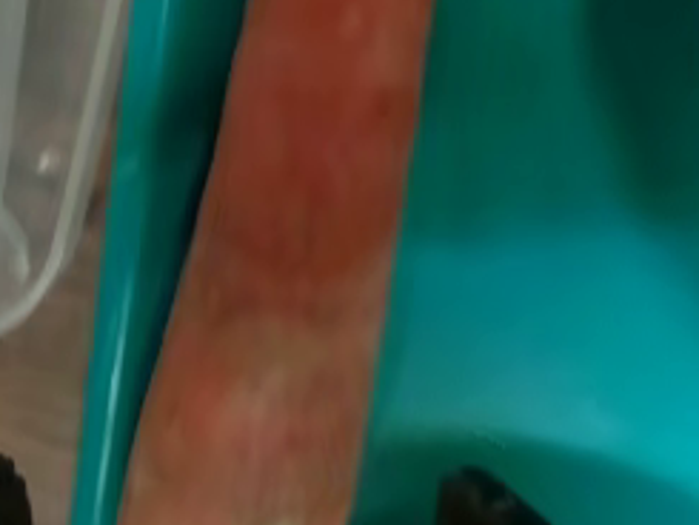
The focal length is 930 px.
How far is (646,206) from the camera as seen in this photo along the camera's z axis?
0.119 metres

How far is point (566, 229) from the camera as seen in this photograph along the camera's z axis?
0.398 feet

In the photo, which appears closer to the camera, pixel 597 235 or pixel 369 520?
pixel 597 235

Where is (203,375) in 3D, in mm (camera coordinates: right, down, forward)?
(-17, 13, 106)

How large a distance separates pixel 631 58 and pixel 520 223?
0.024 metres

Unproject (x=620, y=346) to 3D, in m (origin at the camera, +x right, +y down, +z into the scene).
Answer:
(0.035, 0.011, 0.127)

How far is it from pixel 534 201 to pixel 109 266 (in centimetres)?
5.6

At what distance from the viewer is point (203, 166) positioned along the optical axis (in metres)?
0.112

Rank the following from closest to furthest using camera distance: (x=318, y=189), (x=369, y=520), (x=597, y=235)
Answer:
(x=318, y=189) < (x=597, y=235) < (x=369, y=520)

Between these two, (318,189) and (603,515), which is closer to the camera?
(318,189)

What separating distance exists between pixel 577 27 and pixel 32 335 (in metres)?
0.090

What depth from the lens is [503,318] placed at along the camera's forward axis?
0.127m

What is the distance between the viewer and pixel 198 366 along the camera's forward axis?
10.7 centimetres

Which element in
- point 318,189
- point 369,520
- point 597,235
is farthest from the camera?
point 369,520

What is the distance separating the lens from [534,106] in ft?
0.379

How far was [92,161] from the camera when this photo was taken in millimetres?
119

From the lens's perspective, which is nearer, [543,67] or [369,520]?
[543,67]

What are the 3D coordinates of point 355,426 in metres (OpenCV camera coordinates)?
(0.000, 0.019, 0.113)

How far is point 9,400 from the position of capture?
0.146 metres

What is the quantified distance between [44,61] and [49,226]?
0.023m

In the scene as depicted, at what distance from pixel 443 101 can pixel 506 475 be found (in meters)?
0.055

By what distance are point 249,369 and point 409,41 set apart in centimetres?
4.0

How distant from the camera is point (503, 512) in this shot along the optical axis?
8.5 centimetres
